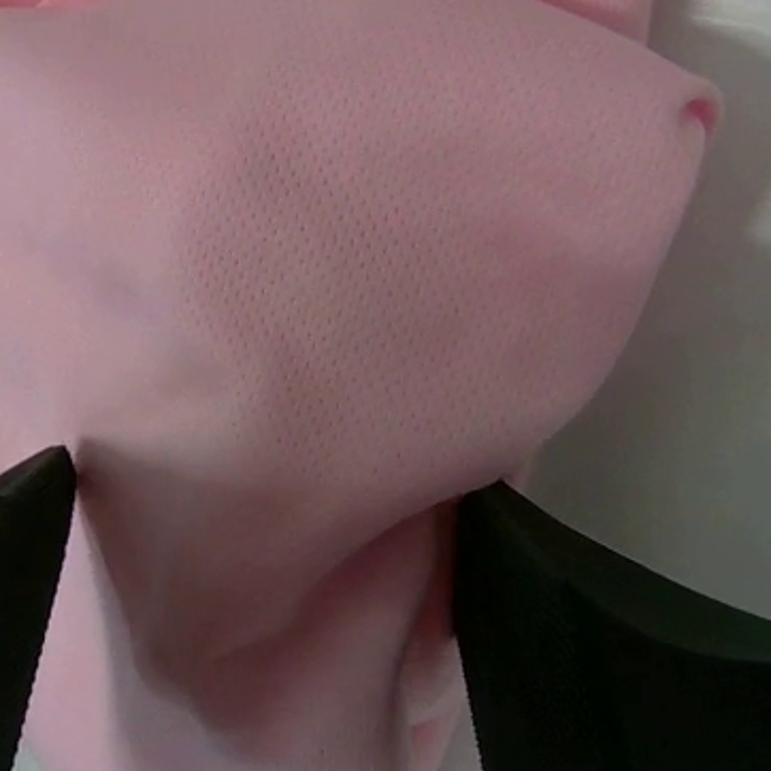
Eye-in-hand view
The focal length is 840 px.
The gap between the jaw tips and the pink t-shirt at <245, 239> is about 5.0 cm.
